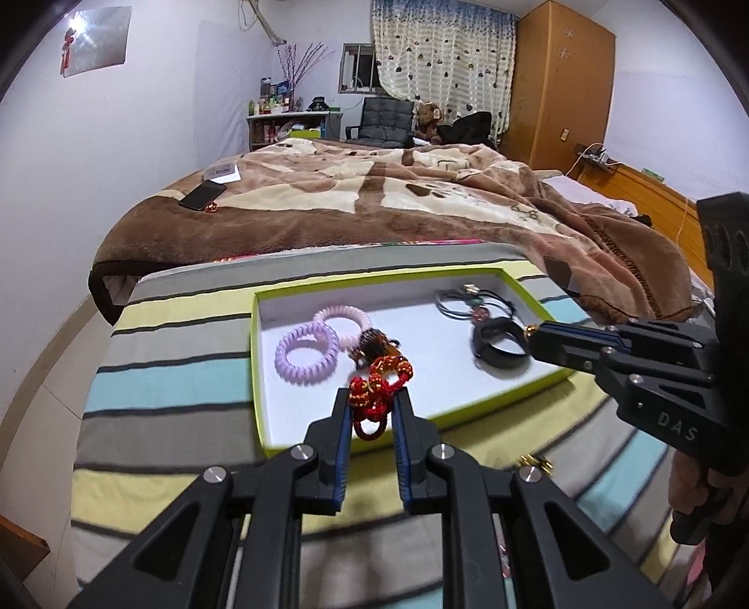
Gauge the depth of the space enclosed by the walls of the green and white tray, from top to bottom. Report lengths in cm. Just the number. 3.0
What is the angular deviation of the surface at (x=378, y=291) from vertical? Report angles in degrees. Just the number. 18
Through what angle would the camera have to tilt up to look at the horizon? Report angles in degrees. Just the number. 38
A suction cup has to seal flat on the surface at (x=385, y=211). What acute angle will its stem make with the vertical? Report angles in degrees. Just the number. 2
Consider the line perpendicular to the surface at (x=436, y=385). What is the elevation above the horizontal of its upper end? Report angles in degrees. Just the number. 88
